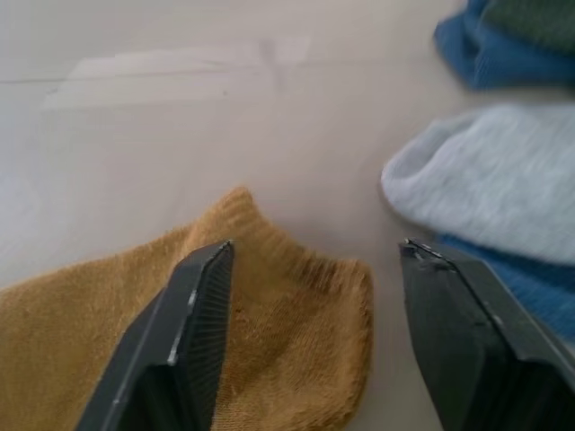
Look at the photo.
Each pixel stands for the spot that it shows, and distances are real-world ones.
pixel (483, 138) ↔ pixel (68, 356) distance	15 cm
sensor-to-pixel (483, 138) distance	12 cm
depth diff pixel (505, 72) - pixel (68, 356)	5 cm
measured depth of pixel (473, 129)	13 cm
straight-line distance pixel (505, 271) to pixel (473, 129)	6 cm
